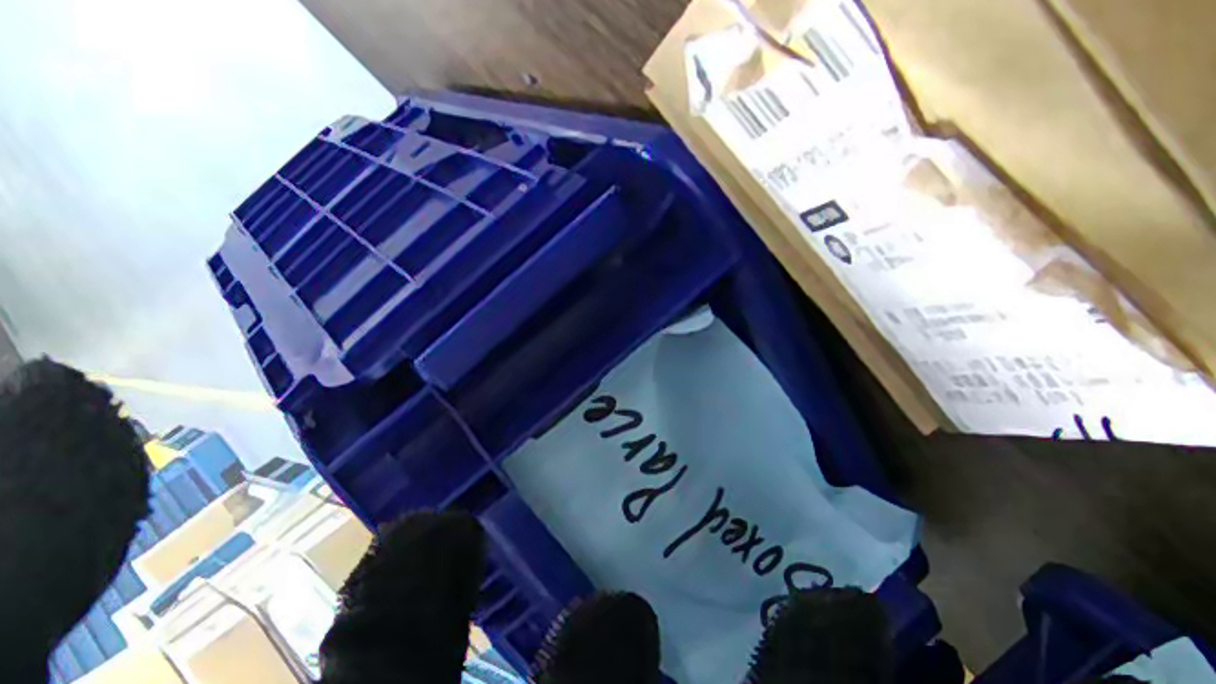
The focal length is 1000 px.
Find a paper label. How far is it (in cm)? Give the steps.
Position in the image: (1016, 354)
Opposite edges: (734, 27), (1114, 438)
Size in the image = √((1114 − 734)² + (438 − 27)²) = 560 px
Physical size ≈ 9.2 cm
Depth = focal length × physical size ÷ size in the image = 1000 × 9.2 ÷ 560 = 16.4 cm
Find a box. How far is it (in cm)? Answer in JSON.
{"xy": [1169, 227], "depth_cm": 11.9}
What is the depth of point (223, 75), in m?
0.729
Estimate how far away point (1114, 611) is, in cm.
24.0
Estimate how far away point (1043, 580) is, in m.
0.260
